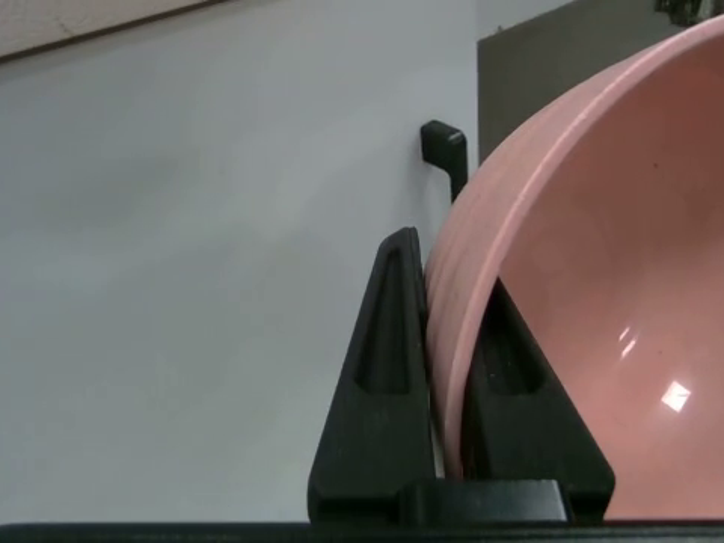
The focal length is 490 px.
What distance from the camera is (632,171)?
128 millimetres

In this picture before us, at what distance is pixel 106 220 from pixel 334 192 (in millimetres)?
88

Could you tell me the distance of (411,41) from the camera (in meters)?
0.20

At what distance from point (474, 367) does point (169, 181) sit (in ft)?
0.41

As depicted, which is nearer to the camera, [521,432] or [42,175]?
[521,432]

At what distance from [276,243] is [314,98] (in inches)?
2.28

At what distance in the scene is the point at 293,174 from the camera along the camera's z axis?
0.633 feet

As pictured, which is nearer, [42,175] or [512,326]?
[512,326]

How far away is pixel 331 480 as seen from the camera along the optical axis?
0.06m

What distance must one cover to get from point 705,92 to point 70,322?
188 mm

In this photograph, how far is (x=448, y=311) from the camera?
82 mm

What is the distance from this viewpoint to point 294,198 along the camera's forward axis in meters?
0.20

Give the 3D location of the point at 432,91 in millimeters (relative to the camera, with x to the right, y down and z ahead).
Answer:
(32, -81, 223)

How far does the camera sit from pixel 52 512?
18.7cm

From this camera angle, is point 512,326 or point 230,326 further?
point 230,326

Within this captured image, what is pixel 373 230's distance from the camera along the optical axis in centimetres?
23.7

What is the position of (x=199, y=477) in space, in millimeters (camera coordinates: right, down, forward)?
(-74, 96, 231)

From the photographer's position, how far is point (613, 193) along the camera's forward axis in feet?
0.44

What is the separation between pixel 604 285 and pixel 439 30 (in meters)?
0.13

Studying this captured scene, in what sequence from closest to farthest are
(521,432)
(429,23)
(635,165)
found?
(521,432), (635,165), (429,23)

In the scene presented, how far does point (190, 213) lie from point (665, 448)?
17.2 centimetres

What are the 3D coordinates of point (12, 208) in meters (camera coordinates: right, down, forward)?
(-0.093, -0.017, 0.138)

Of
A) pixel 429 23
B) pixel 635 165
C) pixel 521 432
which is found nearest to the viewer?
pixel 521 432
